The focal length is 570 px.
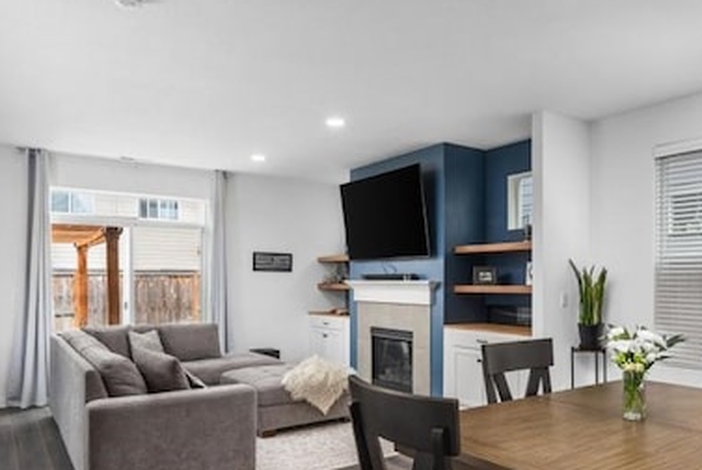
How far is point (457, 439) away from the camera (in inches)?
52.2

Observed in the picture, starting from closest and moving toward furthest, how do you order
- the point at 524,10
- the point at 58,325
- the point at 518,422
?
the point at 518,422, the point at 524,10, the point at 58,325

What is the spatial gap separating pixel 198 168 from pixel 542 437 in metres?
6.07

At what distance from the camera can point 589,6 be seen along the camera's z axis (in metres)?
2.76

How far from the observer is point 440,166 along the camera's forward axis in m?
5.51

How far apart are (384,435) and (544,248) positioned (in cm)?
313

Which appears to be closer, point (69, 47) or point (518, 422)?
point (518, 422)

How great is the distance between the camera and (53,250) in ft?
21.7

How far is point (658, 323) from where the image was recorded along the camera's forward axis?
3.99 meters

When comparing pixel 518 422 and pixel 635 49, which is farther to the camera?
pixel 635 49

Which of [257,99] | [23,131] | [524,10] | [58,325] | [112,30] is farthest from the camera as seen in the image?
[58,325]

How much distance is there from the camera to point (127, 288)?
22.5 feet

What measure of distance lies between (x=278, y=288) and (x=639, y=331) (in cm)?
588

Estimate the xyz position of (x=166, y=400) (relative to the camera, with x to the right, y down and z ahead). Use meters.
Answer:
(-1.05, 0.97, 3.43)

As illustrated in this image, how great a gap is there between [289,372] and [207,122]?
2.22 meters

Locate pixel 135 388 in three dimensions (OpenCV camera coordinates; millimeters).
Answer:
(-1264, 927, 3539)

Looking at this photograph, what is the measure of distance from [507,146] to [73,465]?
4.40 metres

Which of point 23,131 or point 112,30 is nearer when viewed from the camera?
point 112,30

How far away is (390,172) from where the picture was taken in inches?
228

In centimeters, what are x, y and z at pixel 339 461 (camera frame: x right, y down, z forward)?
(-7, 157, 389)

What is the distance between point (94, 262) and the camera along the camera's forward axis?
688cm

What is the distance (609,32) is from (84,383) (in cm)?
351

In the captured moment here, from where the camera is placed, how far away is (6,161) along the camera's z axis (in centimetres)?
626
